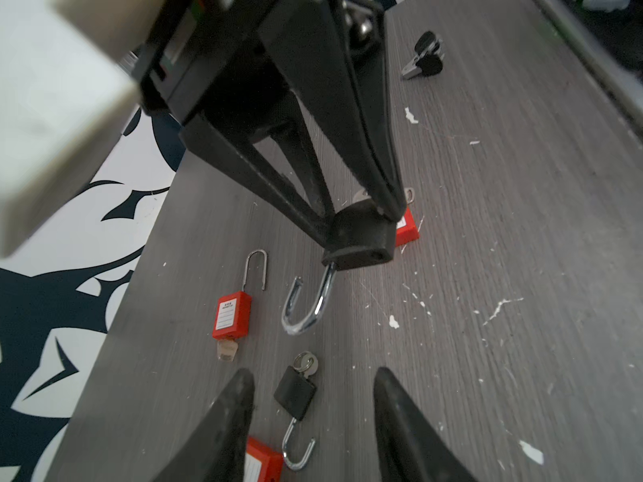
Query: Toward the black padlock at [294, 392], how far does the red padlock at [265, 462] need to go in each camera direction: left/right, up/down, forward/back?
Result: 2.2 cm right / 4.0 cm up / 2.3 cm forward
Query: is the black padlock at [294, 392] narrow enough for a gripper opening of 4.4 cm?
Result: Yes
